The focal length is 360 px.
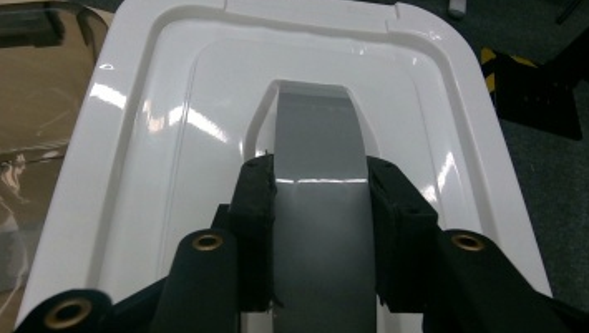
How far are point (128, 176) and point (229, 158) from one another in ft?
0.129

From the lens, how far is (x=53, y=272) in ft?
0.312

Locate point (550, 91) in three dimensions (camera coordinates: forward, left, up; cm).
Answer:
(132.5, -93.0, 27.2)

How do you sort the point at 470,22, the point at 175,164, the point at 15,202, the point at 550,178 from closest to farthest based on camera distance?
the point at 175,164 < the point at 15,202 < the point at 550,178 < the point at 470,22

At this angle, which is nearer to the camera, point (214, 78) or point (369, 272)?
point (369, 272)

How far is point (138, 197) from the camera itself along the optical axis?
131 millimetres

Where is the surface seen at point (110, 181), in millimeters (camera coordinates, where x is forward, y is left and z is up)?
(121, 63, -5)

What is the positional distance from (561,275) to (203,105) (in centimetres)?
120.2

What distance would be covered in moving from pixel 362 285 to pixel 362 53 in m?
0.131

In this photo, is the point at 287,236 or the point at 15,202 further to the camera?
the point at 15,202

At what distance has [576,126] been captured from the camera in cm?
127.6

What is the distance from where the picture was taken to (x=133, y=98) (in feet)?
0.487

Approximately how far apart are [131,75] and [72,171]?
5.3cm

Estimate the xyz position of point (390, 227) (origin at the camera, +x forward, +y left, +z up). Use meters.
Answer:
(0.082, -0.022, -0.014)

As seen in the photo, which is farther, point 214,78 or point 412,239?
point 214,78

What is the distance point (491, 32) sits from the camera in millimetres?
1468

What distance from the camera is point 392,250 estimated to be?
0.267ft

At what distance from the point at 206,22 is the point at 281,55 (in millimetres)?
42

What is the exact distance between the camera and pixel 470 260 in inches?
2.72

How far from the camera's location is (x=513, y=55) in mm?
1408

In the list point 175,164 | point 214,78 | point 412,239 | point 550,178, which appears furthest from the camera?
point 550,178

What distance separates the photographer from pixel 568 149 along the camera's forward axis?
48.46 inches

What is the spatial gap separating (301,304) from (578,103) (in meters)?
1.656
